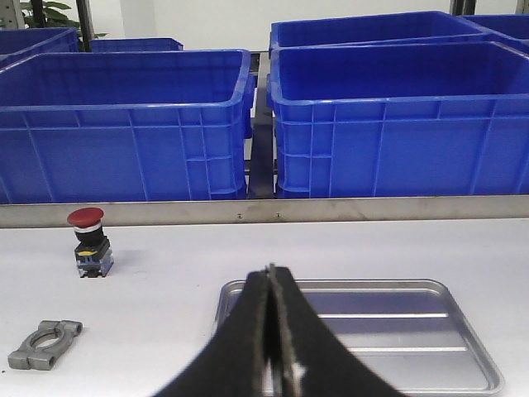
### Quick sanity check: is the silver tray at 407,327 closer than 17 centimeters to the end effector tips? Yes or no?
No

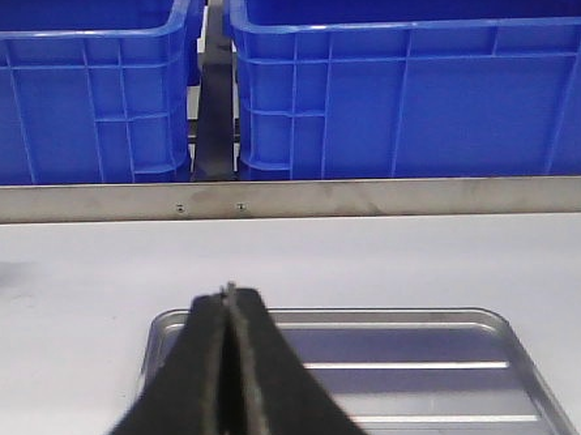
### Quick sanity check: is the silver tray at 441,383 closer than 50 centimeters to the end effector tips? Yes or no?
Yes

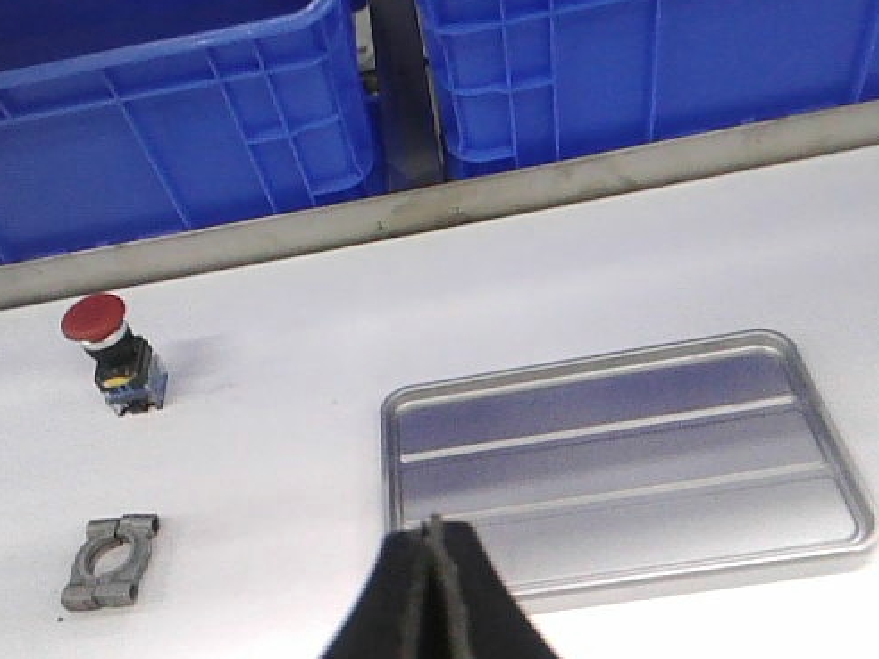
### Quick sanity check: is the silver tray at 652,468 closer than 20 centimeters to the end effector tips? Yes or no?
No

